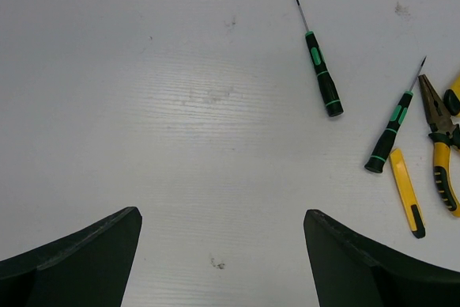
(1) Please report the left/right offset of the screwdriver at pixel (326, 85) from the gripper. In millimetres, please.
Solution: 106mm right.
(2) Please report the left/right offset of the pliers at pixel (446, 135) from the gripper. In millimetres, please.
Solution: 238mm right.
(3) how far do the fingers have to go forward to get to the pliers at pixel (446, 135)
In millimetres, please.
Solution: About 169mm.
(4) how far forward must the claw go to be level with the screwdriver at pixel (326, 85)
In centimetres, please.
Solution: About 21cm.
